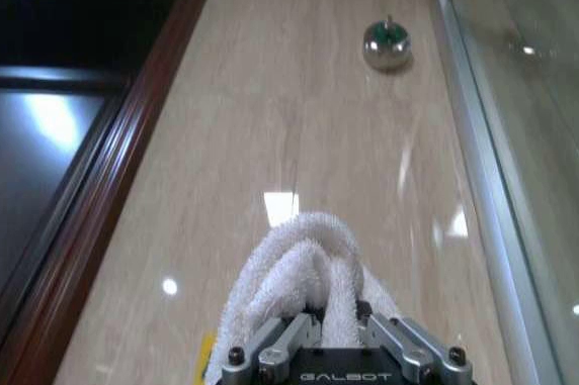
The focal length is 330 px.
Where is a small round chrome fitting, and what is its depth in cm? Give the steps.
Position in the image: (388, 45)
Edge pixels: (364, 45), (410, 40)
Apparent size = √((410 − 364)² + (45 − 40)²) = 46 px
Actual size ≈ 9.0 cm
Distance from the camera = focal length × actual size ÷ apparent size = 330 × 9.0 ÷ 46 = 64.6 cm
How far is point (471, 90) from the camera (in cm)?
54.2
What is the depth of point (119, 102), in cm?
75.5
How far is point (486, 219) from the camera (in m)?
0.443
